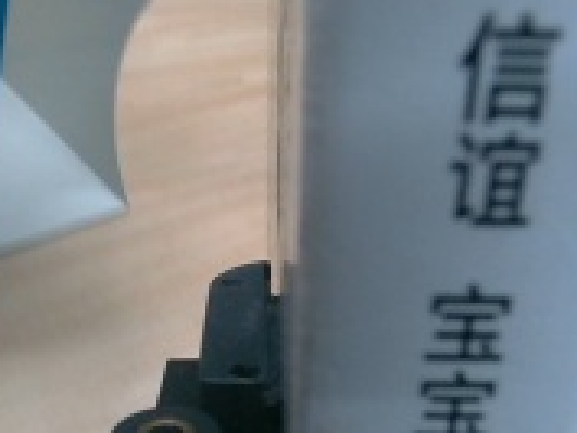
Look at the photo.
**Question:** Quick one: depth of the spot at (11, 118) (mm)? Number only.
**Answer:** 338

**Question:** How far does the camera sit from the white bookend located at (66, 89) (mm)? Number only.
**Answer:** 327

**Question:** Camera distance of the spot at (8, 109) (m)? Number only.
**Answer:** 0.343

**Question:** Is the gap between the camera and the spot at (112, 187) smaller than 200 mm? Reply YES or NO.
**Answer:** NO.

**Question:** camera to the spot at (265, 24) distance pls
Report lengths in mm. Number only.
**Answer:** 535

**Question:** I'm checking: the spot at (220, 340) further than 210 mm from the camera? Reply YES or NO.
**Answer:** NO.

